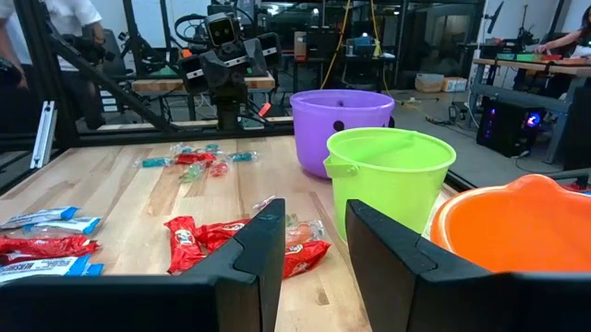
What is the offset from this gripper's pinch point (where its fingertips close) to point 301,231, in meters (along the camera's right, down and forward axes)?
(-0.001, 0.066, 0.278)

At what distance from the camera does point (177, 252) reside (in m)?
0.33

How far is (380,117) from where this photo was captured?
0.46 metres

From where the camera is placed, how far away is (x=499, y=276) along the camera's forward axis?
42 mm

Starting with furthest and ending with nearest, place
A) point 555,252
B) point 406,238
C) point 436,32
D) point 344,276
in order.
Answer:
point 436,32
point 344,276
point 555,252
point 406,238

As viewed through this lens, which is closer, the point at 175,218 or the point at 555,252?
the point at 555,252

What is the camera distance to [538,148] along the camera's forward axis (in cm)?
278.3

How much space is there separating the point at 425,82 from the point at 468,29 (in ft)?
2.51

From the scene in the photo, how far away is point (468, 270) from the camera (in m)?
0.06

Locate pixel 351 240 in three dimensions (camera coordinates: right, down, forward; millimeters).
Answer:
(19, 25, 101)

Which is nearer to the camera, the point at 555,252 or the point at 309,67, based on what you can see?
the point at 555,252

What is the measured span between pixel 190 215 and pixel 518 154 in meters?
3.05

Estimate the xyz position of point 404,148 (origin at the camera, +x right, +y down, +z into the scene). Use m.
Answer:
(0.153, -0.023, 0.416)

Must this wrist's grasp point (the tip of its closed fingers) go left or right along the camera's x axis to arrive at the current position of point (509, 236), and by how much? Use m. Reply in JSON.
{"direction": "right", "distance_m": 0.148}

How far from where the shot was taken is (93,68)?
0.64 m

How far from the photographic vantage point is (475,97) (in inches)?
122.28

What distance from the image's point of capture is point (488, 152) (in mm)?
2737

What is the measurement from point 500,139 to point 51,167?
124.59 inches

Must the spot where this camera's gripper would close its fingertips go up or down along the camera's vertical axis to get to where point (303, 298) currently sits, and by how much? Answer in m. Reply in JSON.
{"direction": "down", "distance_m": 0.110}

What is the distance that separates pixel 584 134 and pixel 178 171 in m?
2.85

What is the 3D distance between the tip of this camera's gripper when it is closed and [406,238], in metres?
0.04

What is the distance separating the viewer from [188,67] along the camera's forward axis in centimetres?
52.3

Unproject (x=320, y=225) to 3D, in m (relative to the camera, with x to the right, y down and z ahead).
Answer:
(0.036, 0.079, 0.397)

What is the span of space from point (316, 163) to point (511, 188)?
32.2 cm

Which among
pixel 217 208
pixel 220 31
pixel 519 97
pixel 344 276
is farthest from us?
pixel 519 97

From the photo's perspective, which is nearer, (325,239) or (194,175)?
(325,239)

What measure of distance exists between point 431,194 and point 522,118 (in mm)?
2813
